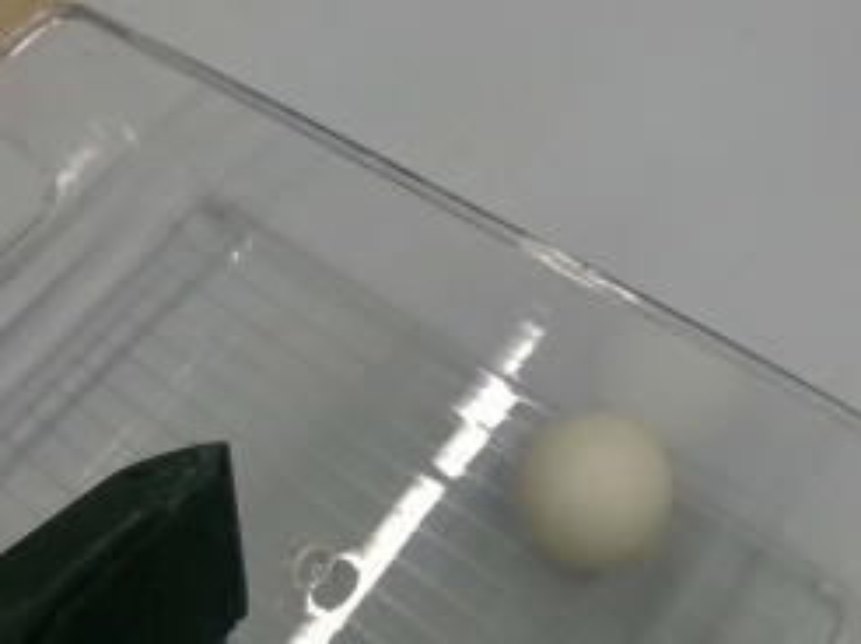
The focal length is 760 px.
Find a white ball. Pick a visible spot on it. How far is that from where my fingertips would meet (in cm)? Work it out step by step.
Where the fingertips would meet: at (610, 470), depth: about 11.4 cm
White ball: at (600, 491), depth: about 18.9 cm
Forward = object depth - fingertip depth = 18.9 - 11.4 = 7.5 cm
Right of the fingertips: about 0.4 cm
Down from the fingertips: about 1.0 cm
Straight-line distance = sqrt(forward^2 + right^2 + down^2) = sqrt(7.5^2 + 0.4^2 + 1.0^2) = 7.6 cm
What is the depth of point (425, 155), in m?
0.274
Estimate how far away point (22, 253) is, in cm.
27.1
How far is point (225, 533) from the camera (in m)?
0.080
